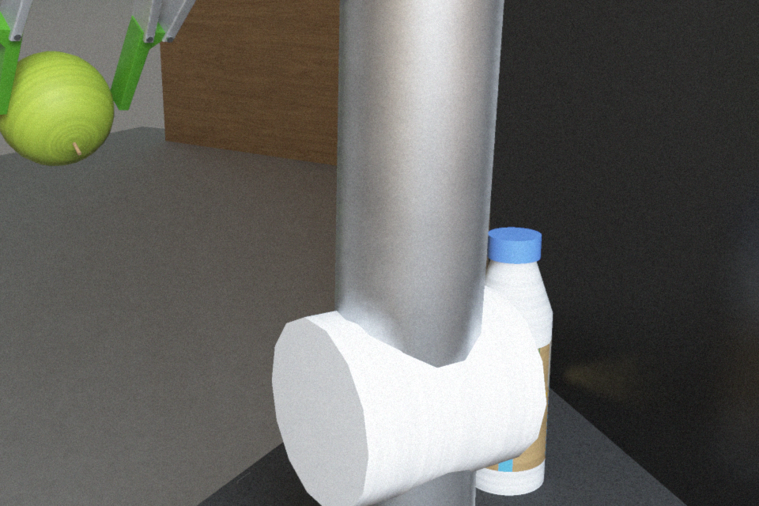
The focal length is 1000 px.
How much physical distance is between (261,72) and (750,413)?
540.5 cm

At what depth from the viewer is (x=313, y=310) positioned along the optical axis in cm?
323.1

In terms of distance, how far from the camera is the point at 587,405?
675 millimetres

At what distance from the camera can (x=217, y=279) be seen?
11.626 feet

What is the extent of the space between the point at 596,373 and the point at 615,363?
0.03 metres

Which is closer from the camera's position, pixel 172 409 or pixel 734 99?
pixel 734 99

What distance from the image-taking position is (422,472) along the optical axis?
1.063 feet

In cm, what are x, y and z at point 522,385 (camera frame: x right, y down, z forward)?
(4.8, 4.5, 33.7)

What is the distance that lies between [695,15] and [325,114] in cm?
505.7

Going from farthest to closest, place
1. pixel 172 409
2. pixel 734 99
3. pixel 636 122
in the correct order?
pixel 172 409
pixel 636 122
pixel 734 99

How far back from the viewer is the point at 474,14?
11.43 inches

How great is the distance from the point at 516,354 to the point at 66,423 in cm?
227.6

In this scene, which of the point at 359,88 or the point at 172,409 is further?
the point at 172,409

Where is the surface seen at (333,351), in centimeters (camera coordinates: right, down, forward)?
(-1.5, 3.1, 31.6)

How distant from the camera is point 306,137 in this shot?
5.64 m

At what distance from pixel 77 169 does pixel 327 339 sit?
538.7 centimetres

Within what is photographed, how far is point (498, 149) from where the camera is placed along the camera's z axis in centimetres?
78.2

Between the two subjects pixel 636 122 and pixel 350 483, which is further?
pixel 636 122

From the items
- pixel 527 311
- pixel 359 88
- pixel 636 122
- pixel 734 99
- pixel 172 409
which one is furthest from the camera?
pixel 172 409

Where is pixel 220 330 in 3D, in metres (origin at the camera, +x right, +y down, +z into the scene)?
(-0.485, 0.236, 3.054)

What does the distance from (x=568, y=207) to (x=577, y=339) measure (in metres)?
0.09

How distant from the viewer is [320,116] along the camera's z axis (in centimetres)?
554.4

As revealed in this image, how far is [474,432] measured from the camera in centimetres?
32.9
